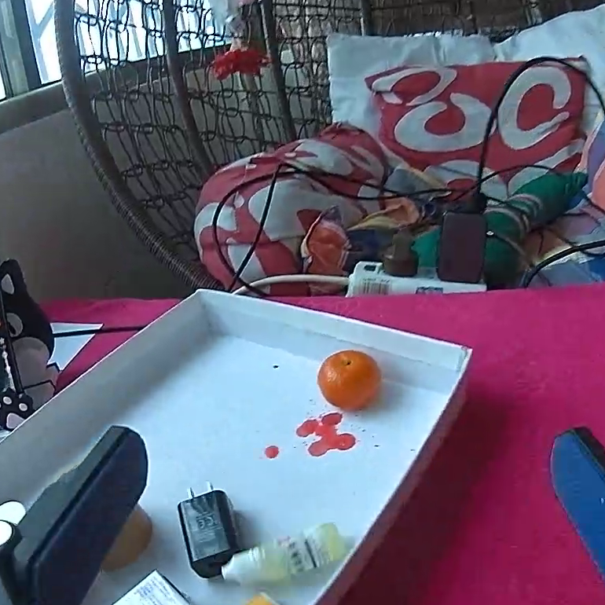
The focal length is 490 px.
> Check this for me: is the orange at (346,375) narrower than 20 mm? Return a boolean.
false
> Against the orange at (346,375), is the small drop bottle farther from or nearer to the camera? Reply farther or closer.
closer
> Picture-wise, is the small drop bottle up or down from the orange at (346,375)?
down
